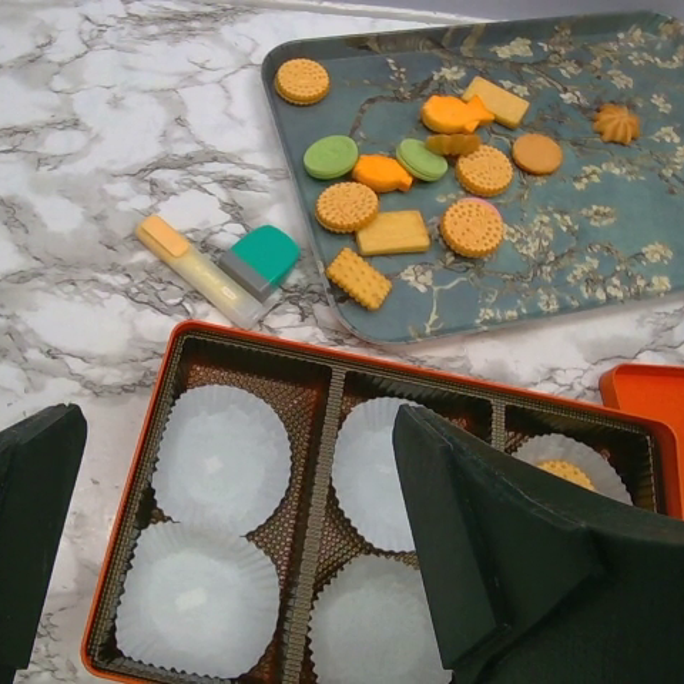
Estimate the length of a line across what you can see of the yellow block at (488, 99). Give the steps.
True span ≈ 5.5 cm
Edge pixels: (468, 88), (522, 117)
Span in the image = √((522 - 468)² + (117 - 88)²) = 61 px
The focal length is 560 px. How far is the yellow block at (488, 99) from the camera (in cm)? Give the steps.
Distance from the camera = focal length × true span / span in the image = 560 × 5.5 / 61 = 50.5 cm
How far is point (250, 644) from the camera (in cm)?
31.7
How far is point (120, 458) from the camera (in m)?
0.368
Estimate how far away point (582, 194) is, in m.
0.476
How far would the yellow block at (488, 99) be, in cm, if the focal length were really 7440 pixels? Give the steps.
Distance from the camera = focal length × true span / span in the image = 7440 × 5.5 / 61 = 670.8 cm
